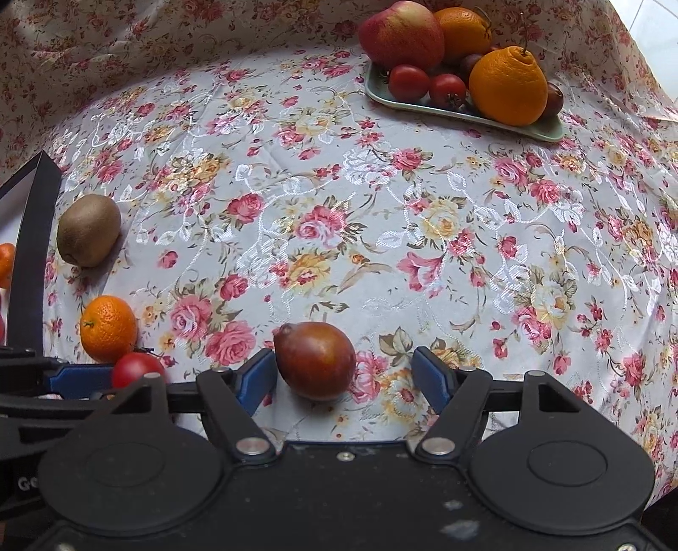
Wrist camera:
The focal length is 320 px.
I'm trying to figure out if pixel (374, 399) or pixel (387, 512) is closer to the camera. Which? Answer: Pixel (387, 512).
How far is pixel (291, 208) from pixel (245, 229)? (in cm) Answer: ~3.1 cm.
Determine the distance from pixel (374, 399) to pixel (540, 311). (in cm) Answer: ~11.0 cm.
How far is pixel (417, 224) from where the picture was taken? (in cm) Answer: ~18.7 cm.
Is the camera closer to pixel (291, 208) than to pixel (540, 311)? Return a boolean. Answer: False
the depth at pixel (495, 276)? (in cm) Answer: ~17.3 cm.
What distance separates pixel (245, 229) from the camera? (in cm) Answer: ~18.7 cm.
